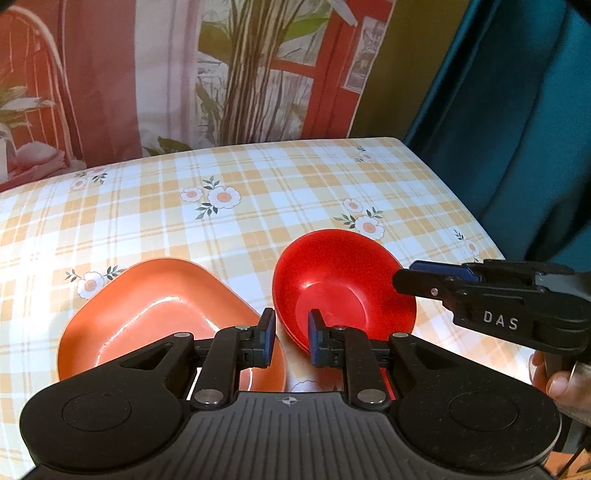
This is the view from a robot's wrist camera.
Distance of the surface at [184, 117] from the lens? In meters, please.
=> 0.374
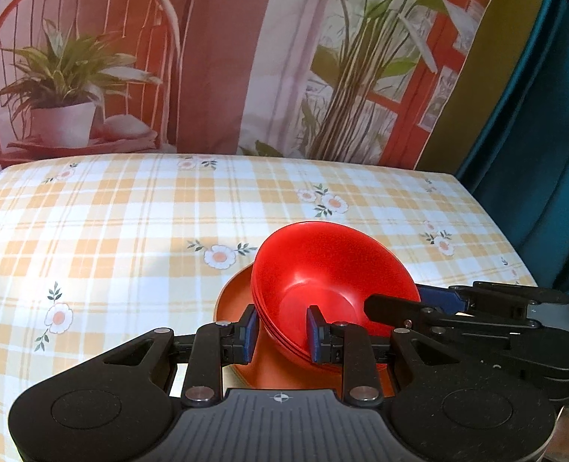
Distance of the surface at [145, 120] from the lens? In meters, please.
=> 0.392
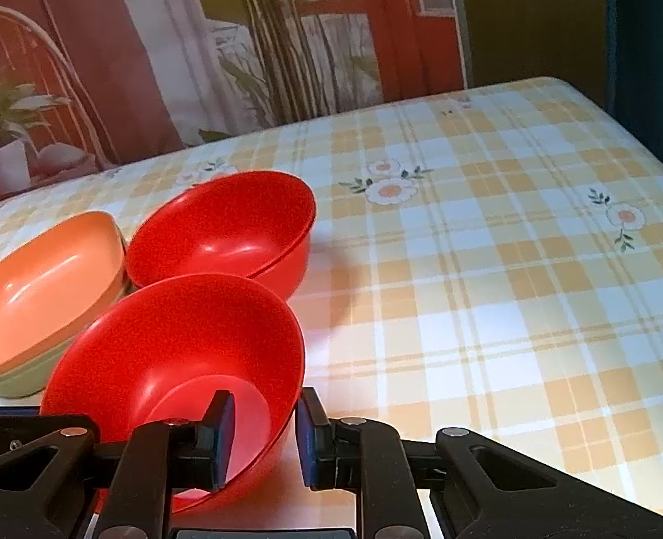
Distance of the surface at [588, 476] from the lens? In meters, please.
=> 0.167
